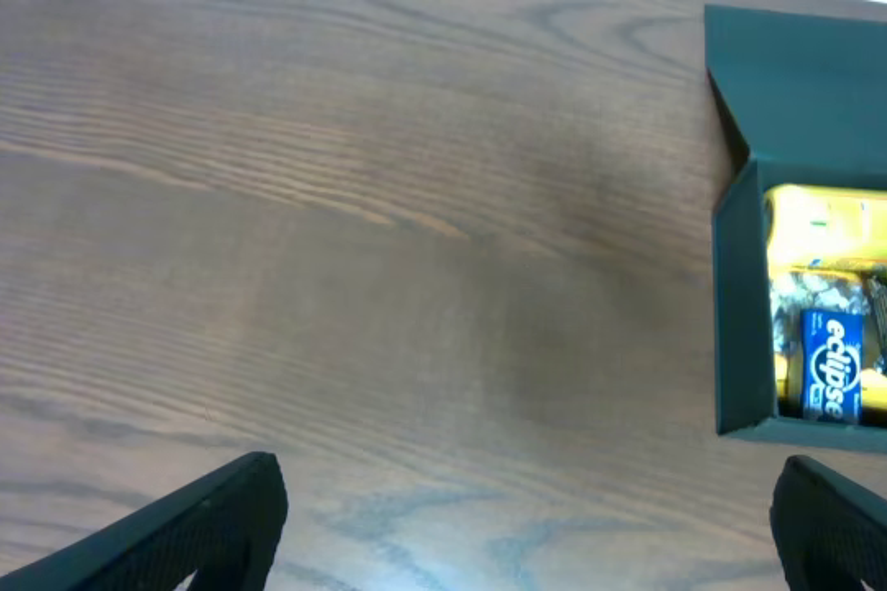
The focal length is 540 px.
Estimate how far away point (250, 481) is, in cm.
8.6
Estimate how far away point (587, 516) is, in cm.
35.4
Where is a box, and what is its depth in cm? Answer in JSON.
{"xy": [836, 122], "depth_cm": 41.9}
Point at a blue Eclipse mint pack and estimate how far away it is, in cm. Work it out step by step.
Pixel: (833, 329)
Opposite edges: (803, 365), (859, 367)
Size in the image = sqrt((859 - 803)**2 + (367 - 365)**2) = 56 px
Real size ~ 3.5 cm
Depth = focal length * real size / size in the image = 540 * 3.5 / 56 = 33.8 cm
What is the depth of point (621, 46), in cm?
50.3
